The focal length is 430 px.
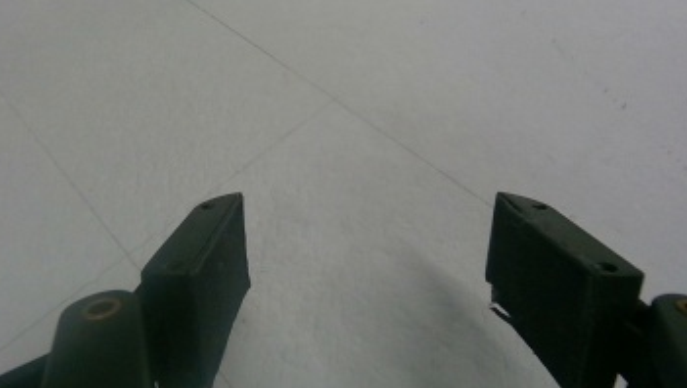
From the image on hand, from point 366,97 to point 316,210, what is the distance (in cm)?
5.6

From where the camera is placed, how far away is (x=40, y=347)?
120mm

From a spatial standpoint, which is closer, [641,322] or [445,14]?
[641,322]

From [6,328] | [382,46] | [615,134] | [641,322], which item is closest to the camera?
[641,322]

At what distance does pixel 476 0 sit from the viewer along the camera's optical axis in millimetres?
204

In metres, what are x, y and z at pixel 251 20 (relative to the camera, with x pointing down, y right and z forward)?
(-0.082, -0.044, 0.200)

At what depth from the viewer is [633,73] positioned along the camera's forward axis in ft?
0.576

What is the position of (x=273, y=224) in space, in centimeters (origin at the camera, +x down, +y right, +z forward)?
(1.0, -2.4, 14.1)

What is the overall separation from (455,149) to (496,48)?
60mm

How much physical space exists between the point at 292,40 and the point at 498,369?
153 mm

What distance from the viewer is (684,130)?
15.9 centimetres

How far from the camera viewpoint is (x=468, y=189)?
0.147m

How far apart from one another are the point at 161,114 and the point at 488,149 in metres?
0.127

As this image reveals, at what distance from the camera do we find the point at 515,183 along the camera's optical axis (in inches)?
5.82

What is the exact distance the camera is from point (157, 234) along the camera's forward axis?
0.140 m

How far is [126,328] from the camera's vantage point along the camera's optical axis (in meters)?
0.060

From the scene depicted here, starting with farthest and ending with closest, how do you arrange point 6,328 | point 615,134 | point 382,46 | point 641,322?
point 382,46
point 615,134
point 6,328
point 641,322

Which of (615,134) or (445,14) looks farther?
(445,14)

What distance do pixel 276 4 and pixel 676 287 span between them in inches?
7.60

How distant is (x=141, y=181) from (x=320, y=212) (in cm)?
6.7

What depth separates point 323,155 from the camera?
15.6 centimetres

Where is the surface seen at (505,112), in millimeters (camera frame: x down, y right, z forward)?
(-31, 62, 166)

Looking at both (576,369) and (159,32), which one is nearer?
(576,369)
